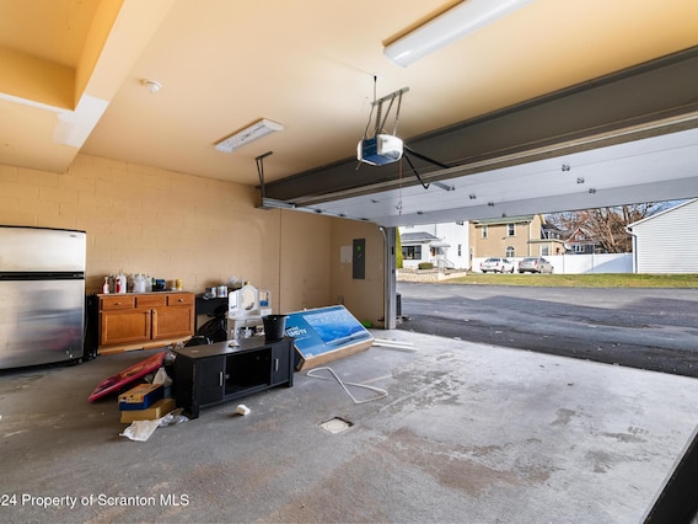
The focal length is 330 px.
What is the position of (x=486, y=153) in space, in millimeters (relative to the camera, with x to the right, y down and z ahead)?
(1541, -1213, 3606)

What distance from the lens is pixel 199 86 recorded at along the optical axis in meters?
3.32

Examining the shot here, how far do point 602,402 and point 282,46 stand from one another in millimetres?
4586

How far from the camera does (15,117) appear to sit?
11.2 feet

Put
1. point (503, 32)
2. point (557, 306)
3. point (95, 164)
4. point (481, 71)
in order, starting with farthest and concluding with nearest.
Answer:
point (557, 306) > point (95, 164) > point (481, 71) > point (503, 32)

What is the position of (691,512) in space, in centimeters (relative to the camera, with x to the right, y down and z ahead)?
(99, 72, 90)

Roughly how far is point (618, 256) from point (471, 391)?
59.4ft

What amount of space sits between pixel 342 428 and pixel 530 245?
78.7ft

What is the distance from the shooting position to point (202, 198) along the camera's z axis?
676 centimetres

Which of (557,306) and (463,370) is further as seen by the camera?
(557,306)

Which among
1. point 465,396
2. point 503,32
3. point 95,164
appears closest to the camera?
point 503,32

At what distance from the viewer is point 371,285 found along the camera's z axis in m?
7.99

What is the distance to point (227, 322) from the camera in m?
5.36

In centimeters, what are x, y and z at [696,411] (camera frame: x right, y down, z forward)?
(338, 145, 303)

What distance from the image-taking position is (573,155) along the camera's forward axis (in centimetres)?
322

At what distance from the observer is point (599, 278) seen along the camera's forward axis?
1560 centimetres

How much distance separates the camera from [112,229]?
229 inches

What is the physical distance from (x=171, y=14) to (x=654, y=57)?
373 centimetres

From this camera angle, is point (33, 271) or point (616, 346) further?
point (616, 346)

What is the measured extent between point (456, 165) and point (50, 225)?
6.06m

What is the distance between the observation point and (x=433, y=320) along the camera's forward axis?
8.44 m

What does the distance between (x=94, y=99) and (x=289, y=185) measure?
3654 millimetres

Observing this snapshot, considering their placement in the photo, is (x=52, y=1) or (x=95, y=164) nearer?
(x=52, y=1)
